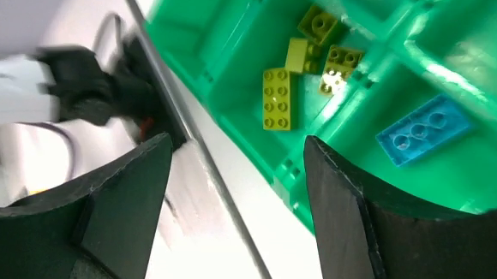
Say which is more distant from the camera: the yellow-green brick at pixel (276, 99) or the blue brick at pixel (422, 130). The yellow-green brick
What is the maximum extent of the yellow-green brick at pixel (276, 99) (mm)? 63 mm
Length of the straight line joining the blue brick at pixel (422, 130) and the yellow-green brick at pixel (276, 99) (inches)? 5 in
